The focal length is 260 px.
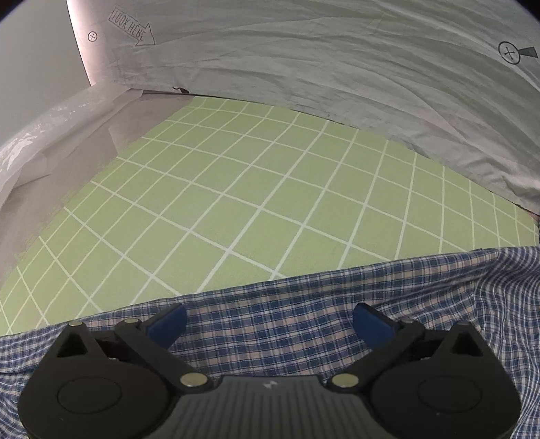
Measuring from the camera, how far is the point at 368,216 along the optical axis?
199 mm

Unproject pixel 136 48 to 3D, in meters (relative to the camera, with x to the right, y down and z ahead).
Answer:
(-0.298, -0.394, 0.422)

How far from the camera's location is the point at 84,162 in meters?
0.288

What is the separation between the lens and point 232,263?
0.575 feet

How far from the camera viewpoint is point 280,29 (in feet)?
0.947

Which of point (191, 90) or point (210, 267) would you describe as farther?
point (191, 90)

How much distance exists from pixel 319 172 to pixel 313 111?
0.132m

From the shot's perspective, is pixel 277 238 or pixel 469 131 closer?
pixel 277 238

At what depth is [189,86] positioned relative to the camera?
431 mm

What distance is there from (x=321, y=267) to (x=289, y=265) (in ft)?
0.072

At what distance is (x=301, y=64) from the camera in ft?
1.016

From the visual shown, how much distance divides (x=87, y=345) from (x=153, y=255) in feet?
0.407

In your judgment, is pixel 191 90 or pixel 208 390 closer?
pixel 208 390

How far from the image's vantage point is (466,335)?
6.7 cm

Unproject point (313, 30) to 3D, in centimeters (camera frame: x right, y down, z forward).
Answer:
(5.8, -25.3, 26.7)

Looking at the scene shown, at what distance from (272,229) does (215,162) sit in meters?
0.104

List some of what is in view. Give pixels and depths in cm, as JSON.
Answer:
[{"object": "wrinkled grey cloth", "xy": [321, 64], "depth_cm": 29.5}, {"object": "green grid mat", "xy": [253, 187], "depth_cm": 22.4}]

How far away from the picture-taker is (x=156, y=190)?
0.230 m
